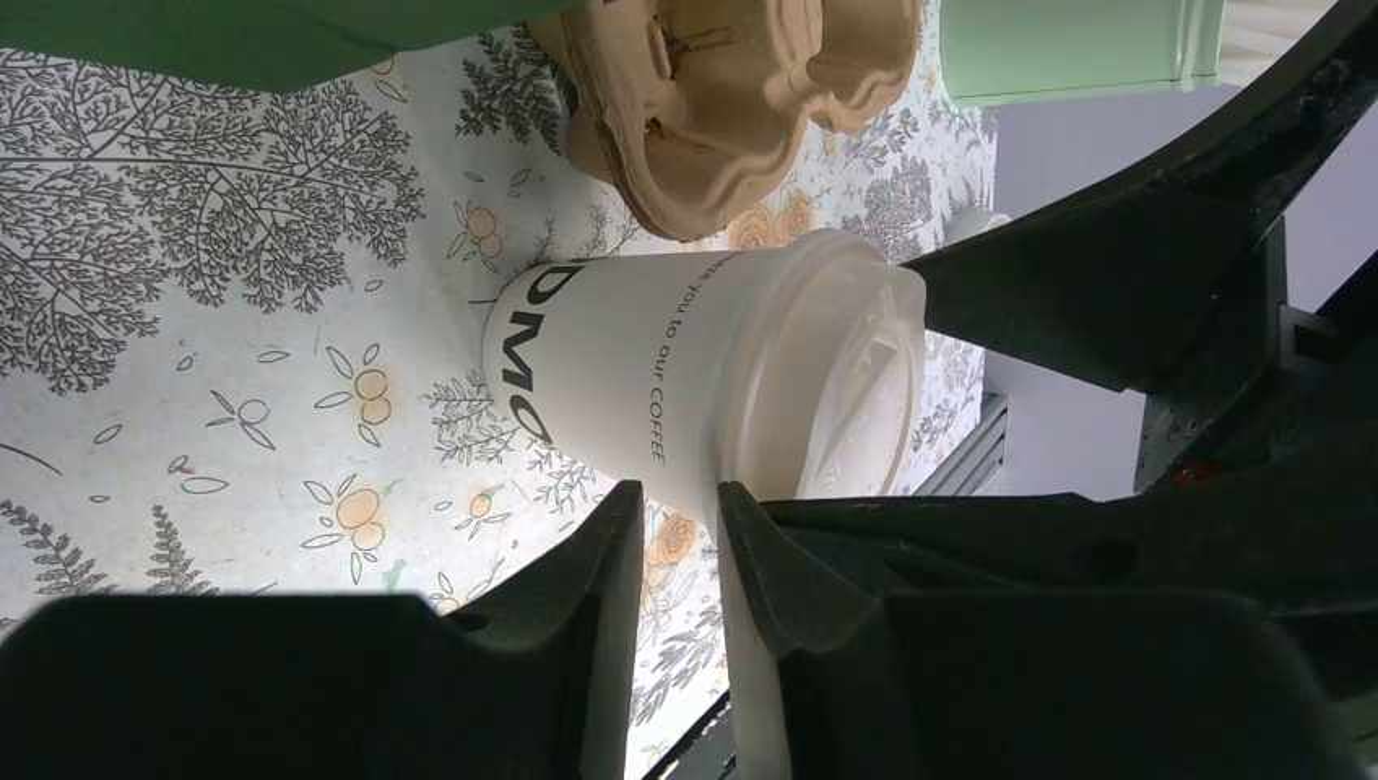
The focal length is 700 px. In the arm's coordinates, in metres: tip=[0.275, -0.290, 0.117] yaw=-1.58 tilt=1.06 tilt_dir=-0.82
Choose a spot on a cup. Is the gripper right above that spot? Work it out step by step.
Cup: pixel (701, 366)
Where the gripper would land: (682, 485)
Error right in the picture ~ 0.015 m
Error up in the picture ~ 0.022 m
Picture right, in the arm's axes = (cos(yaw), sin(yaw)) = (cos(-1.58), sin(-1.58)) = (-0.009, -1.000)
Picture up, in the arm's axes = (-sin(yaw), cos(yaw)) = (1.000, -0.009)
Move = error right * picture right + error up * picture up = 0.015 * (-0.009, -1.000) + 0.022 * (1.000, -0.009) = (0.022, -0.015) m
Target = tip + move = (0.275, -0.290) + (0.022, -0.015) = (0.297, -0.305) m
Length of the move = sqrt(0.022**2 + (-0.015)**2) = 0.027 m
Lined up (within 0.02 m)? 0.027 >= 0.02, so no
